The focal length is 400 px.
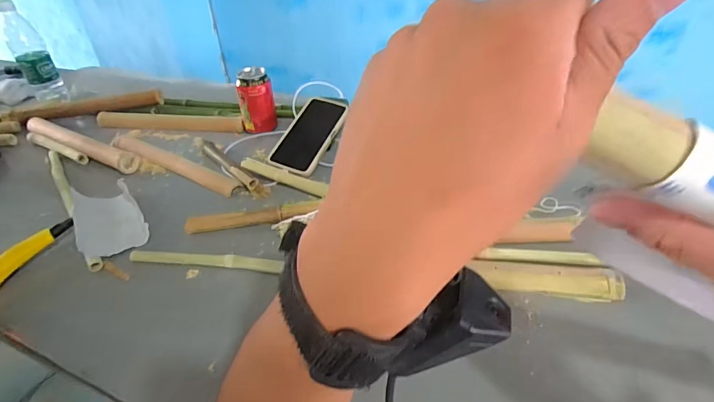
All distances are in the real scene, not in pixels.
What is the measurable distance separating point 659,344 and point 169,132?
819mm

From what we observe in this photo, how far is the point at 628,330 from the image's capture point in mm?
423

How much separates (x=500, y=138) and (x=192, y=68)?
1505 millimetres

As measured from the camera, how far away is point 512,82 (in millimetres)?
121

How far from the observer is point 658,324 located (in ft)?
1.384

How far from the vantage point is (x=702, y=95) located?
99.4 centimetres

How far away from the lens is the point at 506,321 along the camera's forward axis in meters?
0.188

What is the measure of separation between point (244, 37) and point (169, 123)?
729mm

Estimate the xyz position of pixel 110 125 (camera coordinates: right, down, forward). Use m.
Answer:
(-0.485, -0.148, 0.777)

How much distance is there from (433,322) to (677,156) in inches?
4.64

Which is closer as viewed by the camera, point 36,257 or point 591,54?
point 591,54

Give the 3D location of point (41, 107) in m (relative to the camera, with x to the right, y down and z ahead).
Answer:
(-0.636, -0.189, 0.793)

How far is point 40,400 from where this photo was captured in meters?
0.827

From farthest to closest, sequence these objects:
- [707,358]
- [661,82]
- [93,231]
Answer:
[661,82] > [93,231] > [707,358]

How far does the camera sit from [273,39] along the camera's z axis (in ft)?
4.440

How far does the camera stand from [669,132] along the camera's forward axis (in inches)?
6.09

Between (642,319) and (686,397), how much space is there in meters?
0.079

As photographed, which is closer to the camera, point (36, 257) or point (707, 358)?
point (707, 358)

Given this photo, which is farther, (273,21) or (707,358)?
(273,21)

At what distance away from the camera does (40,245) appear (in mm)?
525

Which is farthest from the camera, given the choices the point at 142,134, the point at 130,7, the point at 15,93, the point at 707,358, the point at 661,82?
the point at 130,7

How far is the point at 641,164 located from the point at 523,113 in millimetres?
70

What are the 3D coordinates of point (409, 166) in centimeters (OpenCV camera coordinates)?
(1.8, -1.2, 13.6)
